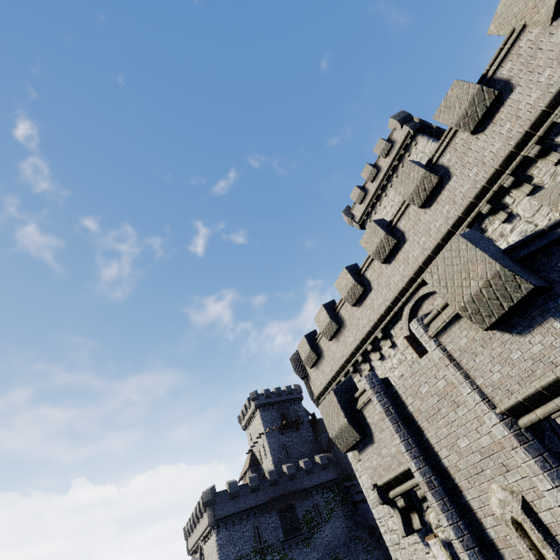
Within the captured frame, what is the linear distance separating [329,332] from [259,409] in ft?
147

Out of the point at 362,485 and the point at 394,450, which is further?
the point at 362,485

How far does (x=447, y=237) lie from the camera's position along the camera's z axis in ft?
36.1

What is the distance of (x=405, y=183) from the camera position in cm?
1218

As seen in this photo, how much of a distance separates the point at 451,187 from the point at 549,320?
7076mm

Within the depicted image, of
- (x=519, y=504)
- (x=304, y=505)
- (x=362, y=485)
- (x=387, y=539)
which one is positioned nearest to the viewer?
(x=519, y=504)

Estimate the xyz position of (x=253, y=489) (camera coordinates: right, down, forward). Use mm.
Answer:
(-3720, 29212, 39031)

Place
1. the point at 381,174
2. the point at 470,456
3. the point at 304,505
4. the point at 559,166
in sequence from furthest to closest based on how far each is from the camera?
the point at 304,505 → the point at 381,174 → the point at 559,166 → the point at 470,456

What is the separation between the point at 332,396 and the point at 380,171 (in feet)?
81.9

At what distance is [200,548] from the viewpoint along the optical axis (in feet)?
136

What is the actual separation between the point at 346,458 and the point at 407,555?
39608mm

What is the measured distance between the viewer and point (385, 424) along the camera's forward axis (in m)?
8.91

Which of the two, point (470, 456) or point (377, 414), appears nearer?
point (470, 456)

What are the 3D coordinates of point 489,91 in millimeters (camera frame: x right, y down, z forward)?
(7093, -6382, 9477)

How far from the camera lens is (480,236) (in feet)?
22.8

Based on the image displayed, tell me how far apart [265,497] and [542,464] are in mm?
43585

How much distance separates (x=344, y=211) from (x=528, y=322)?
1113 inches

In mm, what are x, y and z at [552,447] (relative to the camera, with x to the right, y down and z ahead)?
(5574, 3427, 5727)

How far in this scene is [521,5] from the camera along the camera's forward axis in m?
8.75

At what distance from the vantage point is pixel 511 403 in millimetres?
5918

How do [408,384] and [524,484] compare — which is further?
[408,384]

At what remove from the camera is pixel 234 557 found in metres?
33.8

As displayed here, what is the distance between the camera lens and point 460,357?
6.95 m
